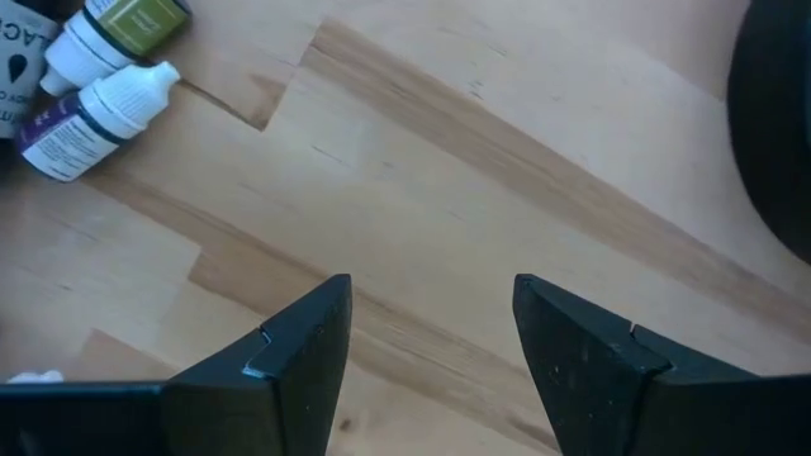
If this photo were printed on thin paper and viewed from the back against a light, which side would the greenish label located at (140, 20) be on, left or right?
Right.

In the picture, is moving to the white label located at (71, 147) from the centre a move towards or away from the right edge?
Away from.

